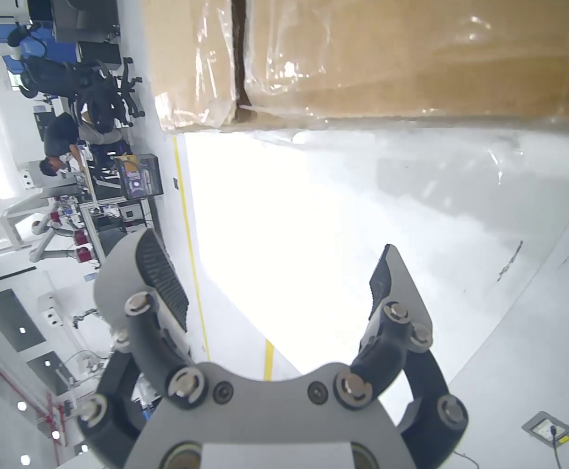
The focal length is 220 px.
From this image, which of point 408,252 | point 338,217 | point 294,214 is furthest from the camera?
point 294,214

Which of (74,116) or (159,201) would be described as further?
(159,201)

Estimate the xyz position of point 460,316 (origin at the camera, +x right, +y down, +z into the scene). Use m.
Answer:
(0.166, 0.077, 0.207)

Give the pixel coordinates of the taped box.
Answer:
[378,47]

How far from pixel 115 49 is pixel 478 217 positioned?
409.1 centimetres

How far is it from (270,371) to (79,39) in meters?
4.34

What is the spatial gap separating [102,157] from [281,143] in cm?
355.4

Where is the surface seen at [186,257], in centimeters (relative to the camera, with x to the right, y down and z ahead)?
(-126.8, 29.3, 282.4)

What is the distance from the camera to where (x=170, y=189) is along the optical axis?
2.56 m

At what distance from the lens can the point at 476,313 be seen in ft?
0.64

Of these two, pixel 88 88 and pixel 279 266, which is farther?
pixel 88 88

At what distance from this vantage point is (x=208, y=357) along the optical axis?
3.59 m

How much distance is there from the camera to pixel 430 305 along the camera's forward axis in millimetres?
225

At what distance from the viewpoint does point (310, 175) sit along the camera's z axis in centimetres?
28.7

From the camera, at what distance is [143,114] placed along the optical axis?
8.128 feet

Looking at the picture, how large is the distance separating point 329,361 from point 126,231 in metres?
3.62

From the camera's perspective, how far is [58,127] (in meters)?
2.27

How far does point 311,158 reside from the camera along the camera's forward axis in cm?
27.7
